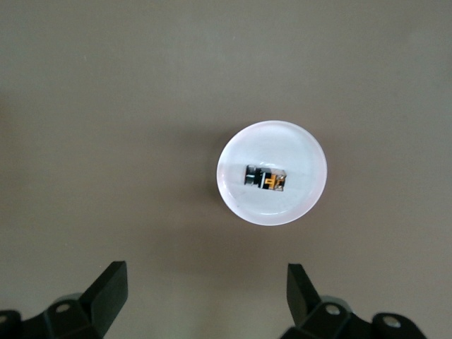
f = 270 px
### Determine whether the white plate at pixel (x=280, y=145) is narrower than 8.3 centimetres. Yes or no?
no

### In this picture, how far from the camera is the white plate at pixel (x=280, y=145) in cm?
about 46.2 centimetres

